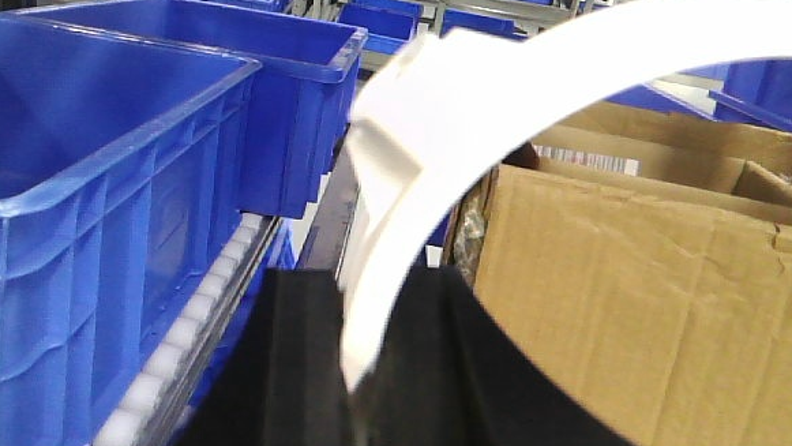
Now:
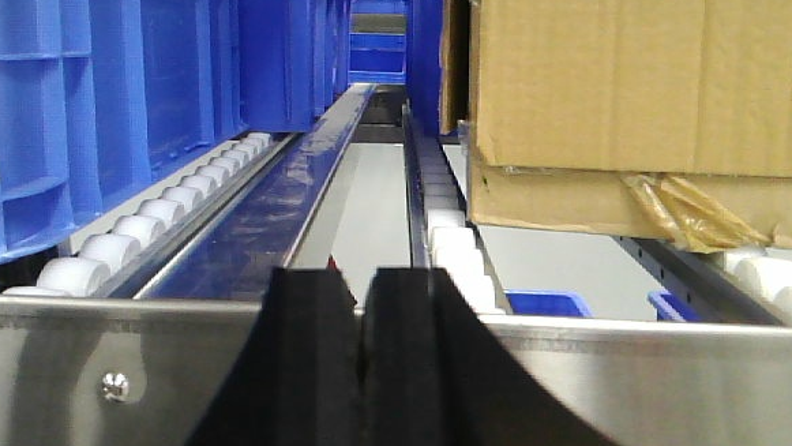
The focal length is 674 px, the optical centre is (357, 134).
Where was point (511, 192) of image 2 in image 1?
hidden
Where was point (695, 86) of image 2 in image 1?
[656, 408]
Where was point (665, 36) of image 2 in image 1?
[638, 361]
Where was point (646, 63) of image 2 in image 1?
[615, 381]
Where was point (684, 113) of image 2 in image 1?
[641, 429]
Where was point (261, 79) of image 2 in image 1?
[261, 174]
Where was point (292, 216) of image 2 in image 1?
hidden
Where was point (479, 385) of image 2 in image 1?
on the gripper
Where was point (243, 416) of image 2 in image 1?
on the gripper
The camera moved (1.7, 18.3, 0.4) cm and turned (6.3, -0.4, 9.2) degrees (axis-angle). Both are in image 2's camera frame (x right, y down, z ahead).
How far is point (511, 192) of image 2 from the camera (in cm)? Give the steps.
In image 1: hidden, so can't triangulate
Depth by eye ~ 37.1 cm
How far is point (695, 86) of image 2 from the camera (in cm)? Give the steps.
In image 1: (656, 408)
Lens distortion: small
Corrected for the turn = (656, 408) rotated by (-6.3, 0.4, -9.2) degrees = (725, 444)
Parallax in y = 444 - 86 = 358 px
Pixels from centre = 444 - 134 = 310 px
Depth = (focal length * move down - pixels from centre * move ahead) / parallax = (674 * 18.3 - 310 * 0.4) / 358 = (12334.2 - 124) / 358 = 12210.2 / 358 = 34.1 cm
